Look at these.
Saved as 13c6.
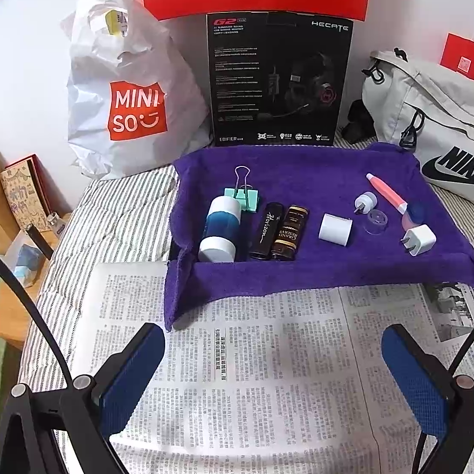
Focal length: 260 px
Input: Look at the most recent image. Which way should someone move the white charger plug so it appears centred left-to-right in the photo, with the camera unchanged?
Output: left
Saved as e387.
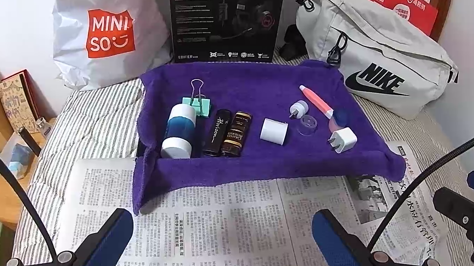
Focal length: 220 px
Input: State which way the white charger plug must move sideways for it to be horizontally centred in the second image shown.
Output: left
